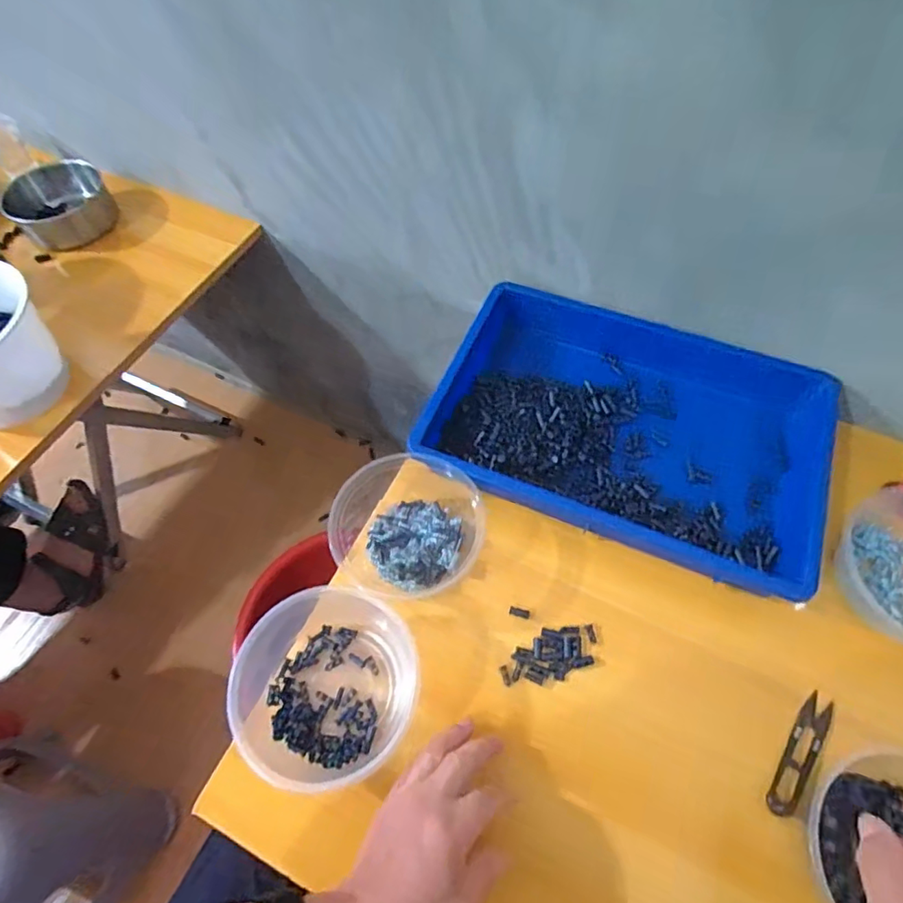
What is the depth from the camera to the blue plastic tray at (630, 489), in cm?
56.3
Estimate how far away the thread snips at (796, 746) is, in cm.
42.9
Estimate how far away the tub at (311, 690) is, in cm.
44.5
